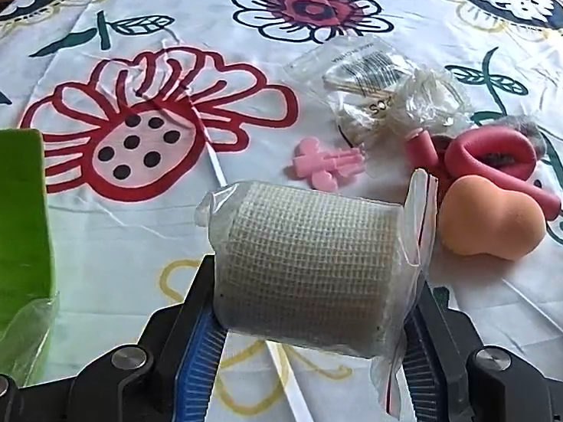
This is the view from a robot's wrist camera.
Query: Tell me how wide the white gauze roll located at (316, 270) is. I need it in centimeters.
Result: I'd estimate 4.4cm.
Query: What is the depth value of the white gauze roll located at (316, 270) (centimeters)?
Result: 9.4cm from the camera.
